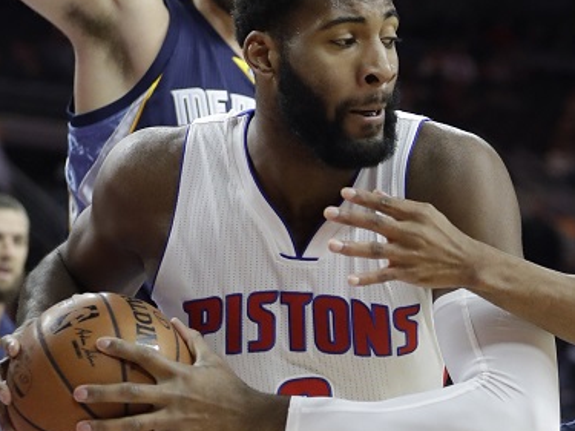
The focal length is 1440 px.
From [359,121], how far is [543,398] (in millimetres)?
693

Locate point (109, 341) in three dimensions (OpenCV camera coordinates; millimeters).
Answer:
(-332, 235, 2712)

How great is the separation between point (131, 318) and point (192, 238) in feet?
1.42

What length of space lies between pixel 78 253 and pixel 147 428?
813mm

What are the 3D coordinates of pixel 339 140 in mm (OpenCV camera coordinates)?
(111, -160, 3069)

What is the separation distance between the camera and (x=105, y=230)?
330 cm

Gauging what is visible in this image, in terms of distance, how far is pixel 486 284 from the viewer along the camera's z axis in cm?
276

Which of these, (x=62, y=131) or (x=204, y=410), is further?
(x=62, y=131)

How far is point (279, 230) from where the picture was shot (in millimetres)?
3196

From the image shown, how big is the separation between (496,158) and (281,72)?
507 mm

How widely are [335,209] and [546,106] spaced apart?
17085 millimetres

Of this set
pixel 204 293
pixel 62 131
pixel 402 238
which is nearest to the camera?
pixel 402 238

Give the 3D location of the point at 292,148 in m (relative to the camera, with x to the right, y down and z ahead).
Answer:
(0.01, -0.15, 3.23)

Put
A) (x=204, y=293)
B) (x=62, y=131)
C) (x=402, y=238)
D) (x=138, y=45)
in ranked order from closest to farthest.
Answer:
(x=402, y=238)
(x=204, y=293)
(x=138, y=45)
(x=62, y=131)

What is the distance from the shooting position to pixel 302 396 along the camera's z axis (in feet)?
9.60

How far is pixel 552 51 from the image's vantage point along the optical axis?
21.0 m

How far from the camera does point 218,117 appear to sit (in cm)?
346

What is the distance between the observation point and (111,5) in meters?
3.98

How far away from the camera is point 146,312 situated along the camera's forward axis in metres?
2.85

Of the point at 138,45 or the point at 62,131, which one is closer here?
the point at 138,45

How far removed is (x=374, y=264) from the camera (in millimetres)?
3116

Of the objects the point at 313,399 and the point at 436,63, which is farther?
the point at 436,63

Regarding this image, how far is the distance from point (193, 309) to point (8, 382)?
0.48 meters
